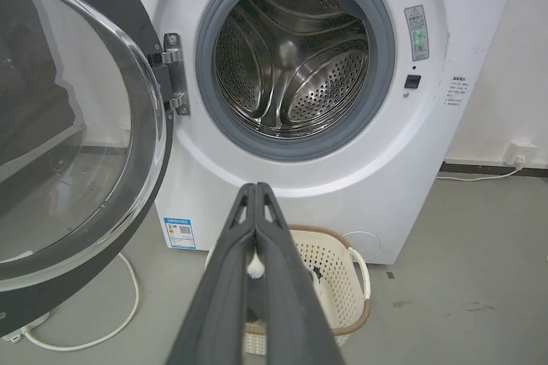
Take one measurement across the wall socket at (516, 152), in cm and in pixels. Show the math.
Actual size: about 10.8 cm
Opposite edges: (507, 148), (531, 159)
Size in pixels = sqrt((531 - 507)^2 + (159 - 148)^2) = 26 px
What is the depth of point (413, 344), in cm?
50.2
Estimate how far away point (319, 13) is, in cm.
64.2
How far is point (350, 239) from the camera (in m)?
0.593
